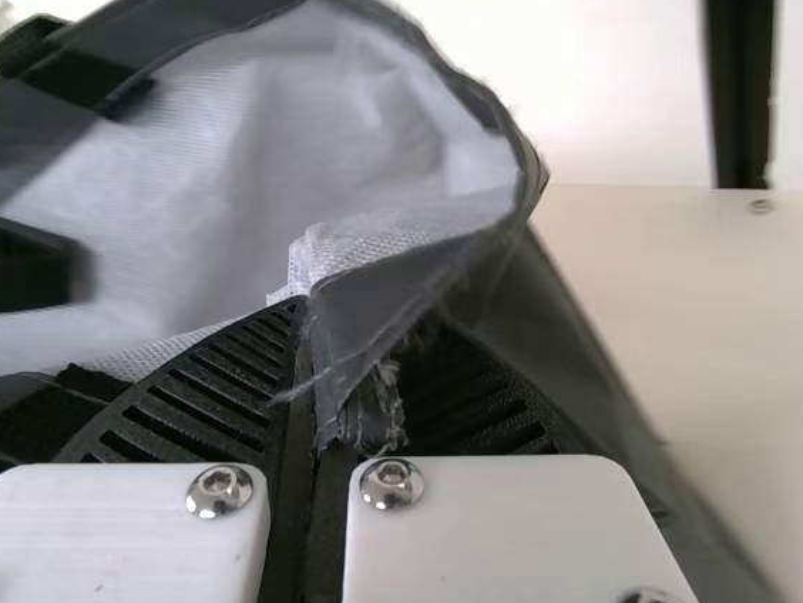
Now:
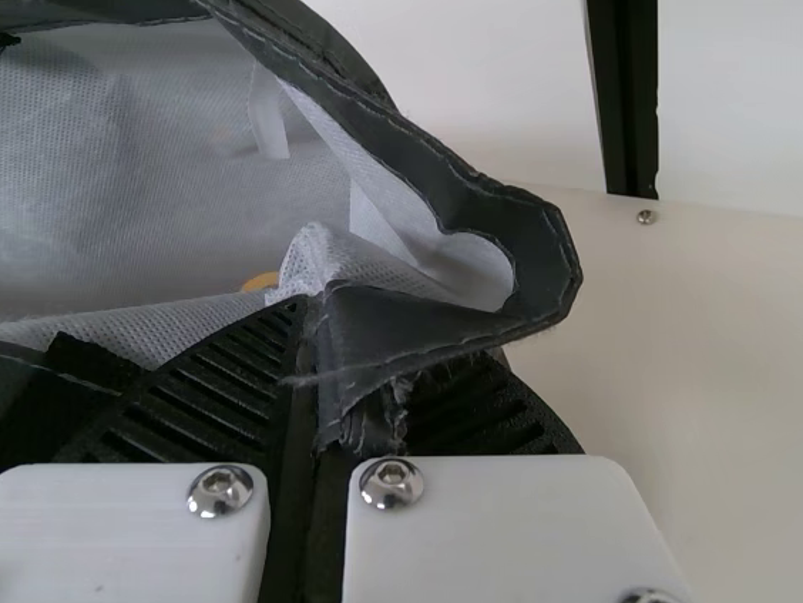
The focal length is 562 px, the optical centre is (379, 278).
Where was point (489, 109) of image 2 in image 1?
[593, 117]
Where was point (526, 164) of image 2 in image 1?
[629, 167]
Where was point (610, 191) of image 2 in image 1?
[718, 186]
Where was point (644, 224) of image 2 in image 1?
[758, 214]
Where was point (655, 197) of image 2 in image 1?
[769, 187]
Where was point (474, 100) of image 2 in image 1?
[579, 110]
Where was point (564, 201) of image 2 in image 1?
[671, 199]
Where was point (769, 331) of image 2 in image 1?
out of view
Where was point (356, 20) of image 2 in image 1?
[464, 46]
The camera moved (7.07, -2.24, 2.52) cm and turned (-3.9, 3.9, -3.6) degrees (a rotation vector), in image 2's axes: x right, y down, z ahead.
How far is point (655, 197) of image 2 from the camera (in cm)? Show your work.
Same point in image 1: (769, 187)
Lens distortion: small
Without the rotation = (769, 187) rotated by (3.9, -3.9, 3.6) degrees = (725, 175)
Shift in x = 725 − 655 = 70 px
Pixels from centre = 725 − 379 = 346 px
Depth = (focal length × move right − pixels from centre × move ahead) ÷ shift = (562 × 7.07 − 346 × 2.52) ÷ 70 = (3973.34 − 871.92) ÷ 70 = 3101.42 ÷ 70 = 44.3 cm
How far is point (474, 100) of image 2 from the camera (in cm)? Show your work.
Same point in image 1: (579, 110)
Lens distortion: small
Without the rotation = (579, 110) rotated by (3.9, -3.9, 3.6) degrees = (552, 84)
Shift in x = 552 − 474 = 78 px
Pixels from centre = 552 − 379 = 173 px
Depth = (focal length × move right − pixels from centre × move ahead) ÷ shift = (562 × 7.07 − 173 × 2.52) ÷ 78 = (3973.34 − 435.96) ÷ 78 = 3537.38 ÷ 78 = 45.4 cm
